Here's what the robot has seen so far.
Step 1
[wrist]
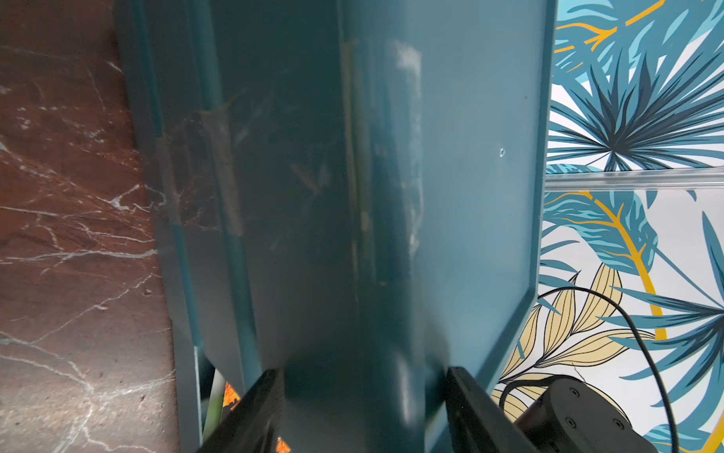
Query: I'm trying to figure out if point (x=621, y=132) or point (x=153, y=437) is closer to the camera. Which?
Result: Point (x=153, y=437)
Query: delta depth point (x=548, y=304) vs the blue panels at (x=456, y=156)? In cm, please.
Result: 57.8 cm
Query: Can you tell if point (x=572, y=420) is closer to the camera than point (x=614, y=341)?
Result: Yes
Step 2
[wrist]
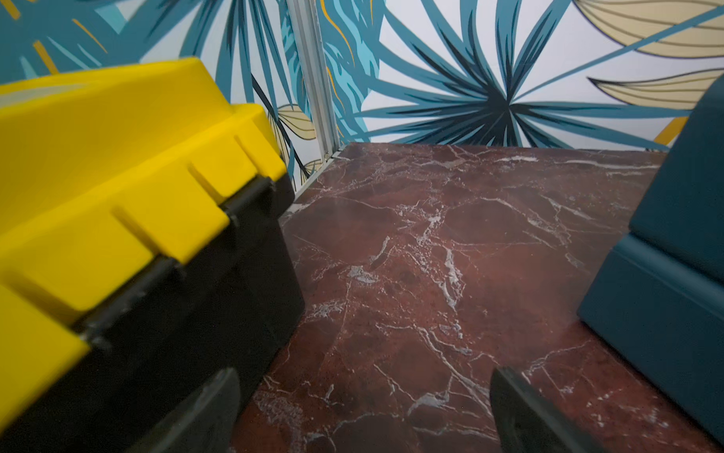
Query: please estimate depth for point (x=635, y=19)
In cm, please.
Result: 31.2 cm
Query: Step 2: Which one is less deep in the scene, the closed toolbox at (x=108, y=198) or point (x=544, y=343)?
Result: The closed toolbox at (x=108, y=198)
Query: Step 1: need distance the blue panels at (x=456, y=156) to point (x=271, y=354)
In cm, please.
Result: 9.2 cm
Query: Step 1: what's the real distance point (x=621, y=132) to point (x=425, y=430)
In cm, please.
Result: 72.3 cm
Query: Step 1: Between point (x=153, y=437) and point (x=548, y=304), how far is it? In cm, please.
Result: 78.3 cm
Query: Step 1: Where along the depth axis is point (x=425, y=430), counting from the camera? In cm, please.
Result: 8.0 cm
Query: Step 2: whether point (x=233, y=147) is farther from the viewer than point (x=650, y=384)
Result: No
